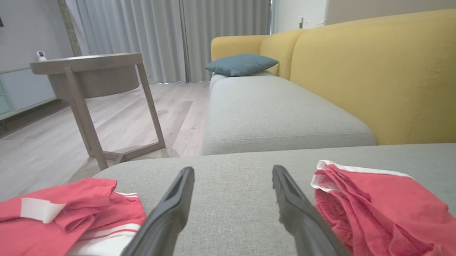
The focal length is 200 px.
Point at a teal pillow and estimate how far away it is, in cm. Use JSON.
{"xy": [241, 64], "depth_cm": 160.8}
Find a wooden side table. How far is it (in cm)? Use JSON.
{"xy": [89, 77], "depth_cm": 78.1}
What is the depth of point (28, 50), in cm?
212.1
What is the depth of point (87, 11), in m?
3.023
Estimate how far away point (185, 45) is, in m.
3.344
